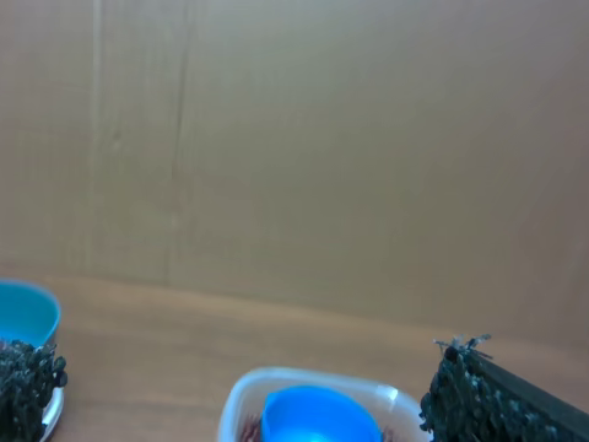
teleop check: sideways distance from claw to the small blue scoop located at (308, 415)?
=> 2.0 in to the right or so.
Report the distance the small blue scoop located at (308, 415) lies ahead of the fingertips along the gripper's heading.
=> 6.3 in in the pointing direction.
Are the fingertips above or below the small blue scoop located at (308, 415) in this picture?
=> The fingertips appear above the small blue scoop located at (308, 415) in the picture.
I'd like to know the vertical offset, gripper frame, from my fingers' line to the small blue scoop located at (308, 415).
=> Target offset 8.5 in down.
